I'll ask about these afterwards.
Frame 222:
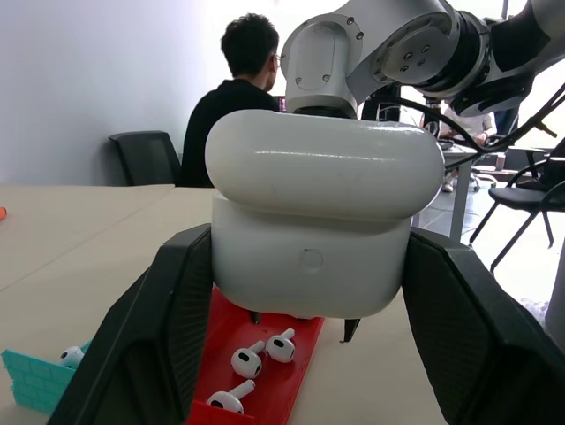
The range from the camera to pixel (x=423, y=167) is 8 cm.
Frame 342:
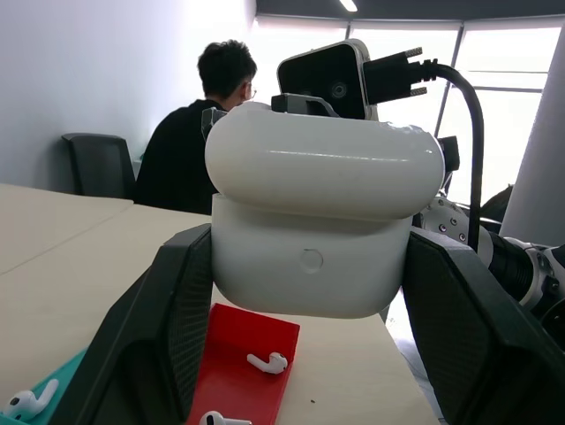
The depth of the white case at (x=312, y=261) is 9 cm.
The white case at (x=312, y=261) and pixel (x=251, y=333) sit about 23 cm from each other.
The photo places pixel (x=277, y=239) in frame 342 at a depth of 9 cm.
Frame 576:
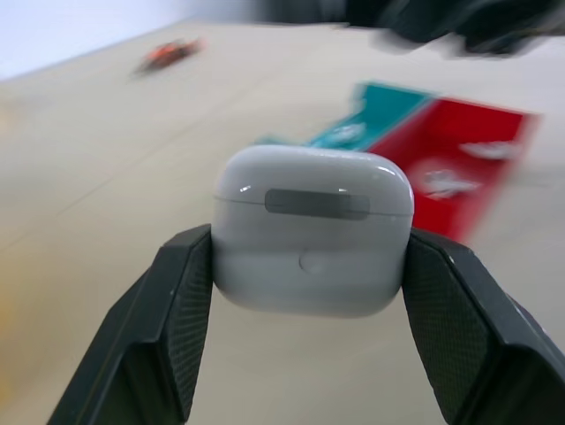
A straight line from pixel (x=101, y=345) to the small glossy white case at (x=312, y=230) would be 5 cm long.
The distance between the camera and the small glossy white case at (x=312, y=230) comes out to 9 cm.
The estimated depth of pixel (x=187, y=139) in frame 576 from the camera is 36 cm.
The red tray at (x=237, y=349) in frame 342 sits 29 cm from the camera.
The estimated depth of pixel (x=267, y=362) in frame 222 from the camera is 23 cm.
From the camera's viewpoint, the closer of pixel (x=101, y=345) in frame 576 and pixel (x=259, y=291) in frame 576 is pixel (x=101, y=345) in frame 576.
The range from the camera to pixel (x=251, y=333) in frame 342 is 29 cm.
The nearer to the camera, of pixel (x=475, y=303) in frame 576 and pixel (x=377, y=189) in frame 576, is pixel (x=475, y=303) in frame 576.
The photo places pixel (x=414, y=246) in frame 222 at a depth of 9 cm.
